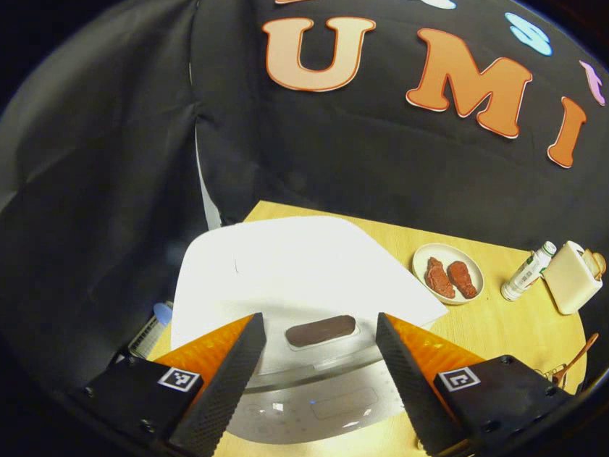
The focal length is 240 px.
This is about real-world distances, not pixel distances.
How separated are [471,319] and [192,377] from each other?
0.52 metres

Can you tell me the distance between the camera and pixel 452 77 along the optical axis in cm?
38.1

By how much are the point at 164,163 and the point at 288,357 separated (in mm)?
782

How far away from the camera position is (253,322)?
13.7 cm

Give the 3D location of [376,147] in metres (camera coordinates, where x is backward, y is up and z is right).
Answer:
(-0.602, 0.264, 0.203)

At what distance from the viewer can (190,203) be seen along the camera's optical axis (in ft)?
2.79

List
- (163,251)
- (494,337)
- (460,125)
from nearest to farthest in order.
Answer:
(494,337)
(460,125)
(163,251)

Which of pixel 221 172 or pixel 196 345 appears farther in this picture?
pixel 221 172

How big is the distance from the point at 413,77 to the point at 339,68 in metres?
0.20

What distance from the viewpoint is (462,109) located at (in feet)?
1.42

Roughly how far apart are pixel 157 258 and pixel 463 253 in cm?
100.5

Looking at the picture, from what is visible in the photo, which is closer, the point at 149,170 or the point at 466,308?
the point at 466,308

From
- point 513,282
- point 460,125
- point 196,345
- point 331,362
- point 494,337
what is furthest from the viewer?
point 460,125

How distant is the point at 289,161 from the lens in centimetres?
72.9

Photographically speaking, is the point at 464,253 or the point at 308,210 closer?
the point at 464,253

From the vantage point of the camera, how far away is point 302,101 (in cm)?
57.7

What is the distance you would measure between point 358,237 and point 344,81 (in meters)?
0.51

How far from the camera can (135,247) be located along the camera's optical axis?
618 mm

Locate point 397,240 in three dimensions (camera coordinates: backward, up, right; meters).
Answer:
(-0.595, -0.039, 0.252)

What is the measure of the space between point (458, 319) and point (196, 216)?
3.263 ft

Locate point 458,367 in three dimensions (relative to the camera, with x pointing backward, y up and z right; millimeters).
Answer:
(-67, -70, 66)

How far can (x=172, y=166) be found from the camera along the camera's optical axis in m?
0.70

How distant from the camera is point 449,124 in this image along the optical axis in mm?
480
